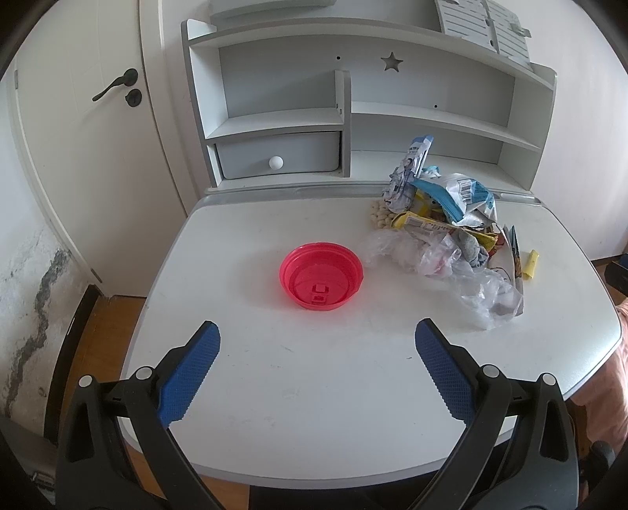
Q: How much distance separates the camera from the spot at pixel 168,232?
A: 28.3 inches.
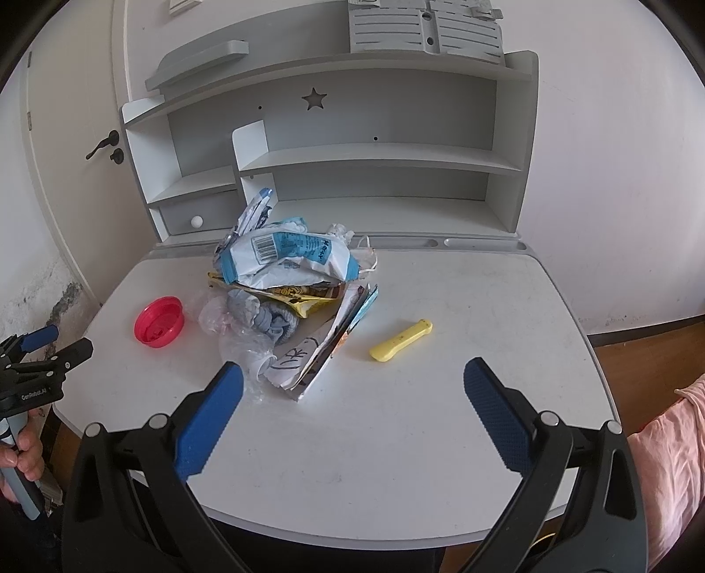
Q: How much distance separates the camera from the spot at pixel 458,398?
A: 9.0 inches.
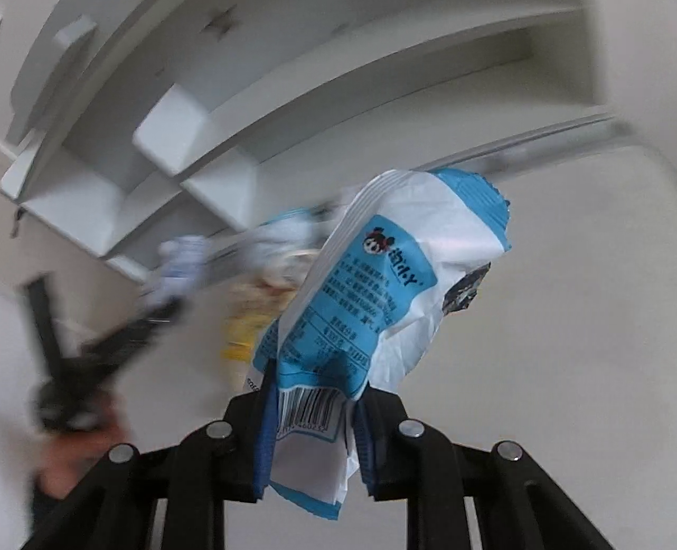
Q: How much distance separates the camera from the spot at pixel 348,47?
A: 11.7 inches.
